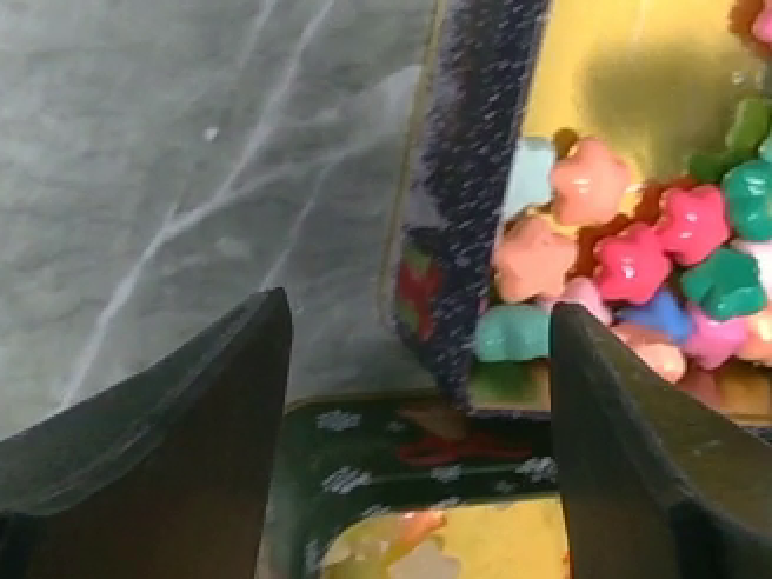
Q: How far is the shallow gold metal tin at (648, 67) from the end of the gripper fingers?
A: ~13 cm
